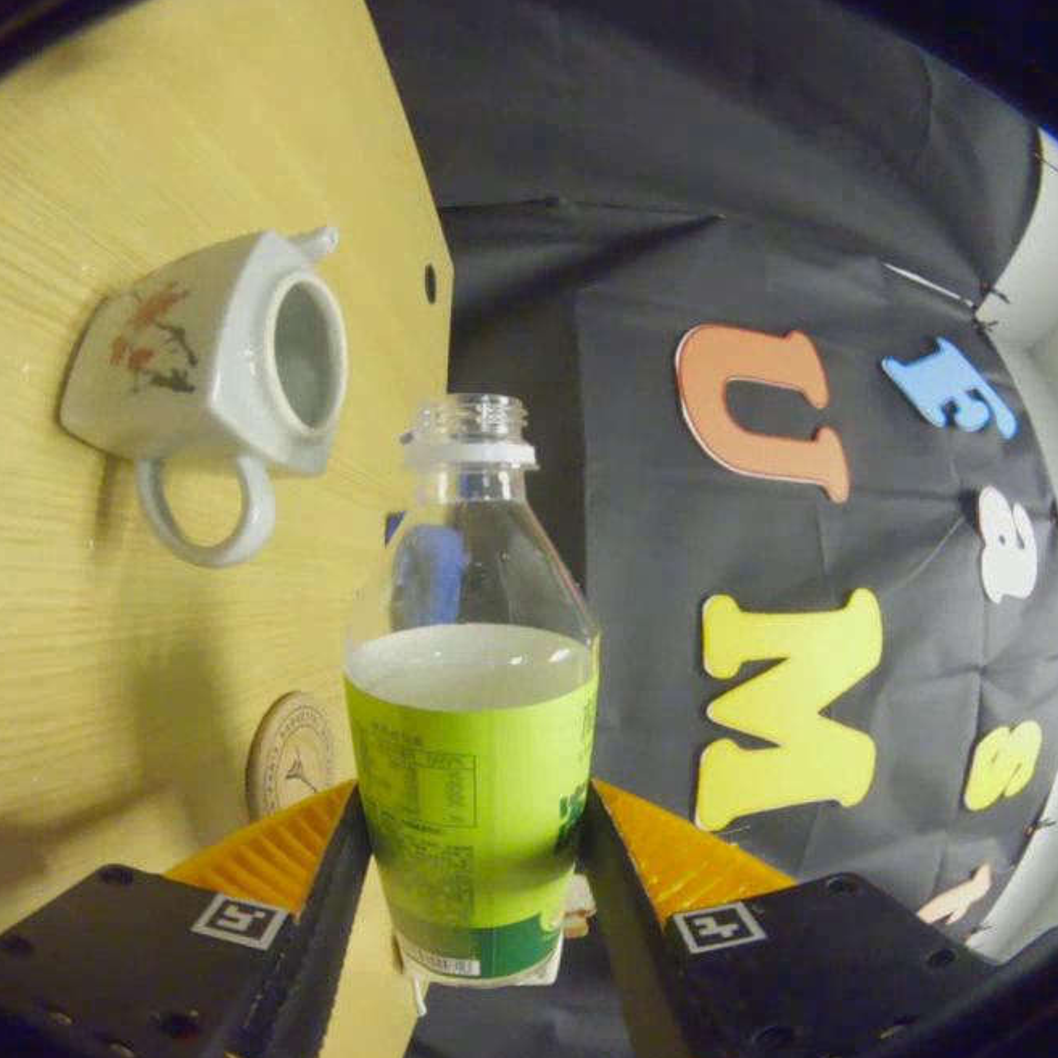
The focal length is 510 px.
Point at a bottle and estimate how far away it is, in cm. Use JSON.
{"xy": [471, 632], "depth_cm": 10.2}
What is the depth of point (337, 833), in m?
0.10
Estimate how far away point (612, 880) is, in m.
0.09
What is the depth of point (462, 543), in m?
0.11
